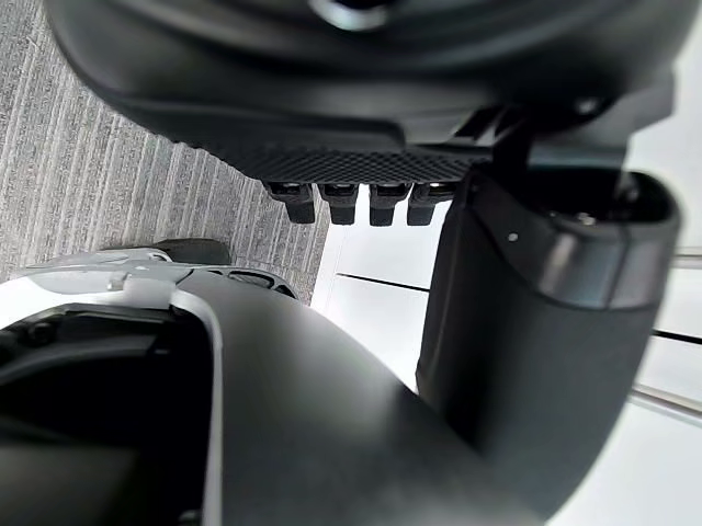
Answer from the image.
- I want to know how far the spot at pixel x=397, y=272 is from the camera.
[1] 42.9 cm [2] 76.4 cm
- [1] 42.9 cm
- I want to know how far the spot at pixel x=174, y=201 is from the camera.
[1] 36.9 cm [2] 53.2 cm
- [2] 53.2 cm
- I want to know how far the spot at pixel x=249, y=136 is from the camera.
[1] 6.0 cm [2] 2.8 cm
- [1] 6.0 cm
- I want to know how far the spot at pixel x=364, y=353 is from the camera.
[1] 7.0 cm [2] 11.1 cm
- [1] 7.0 cm
- I want to know how far the spot at pixel x=36, y=220 is from the camera.
[1] 46.3 cm [2] 71.8 cm [3] 19.2 cm [4] 29.8 cm
- [1] 46.3 cm
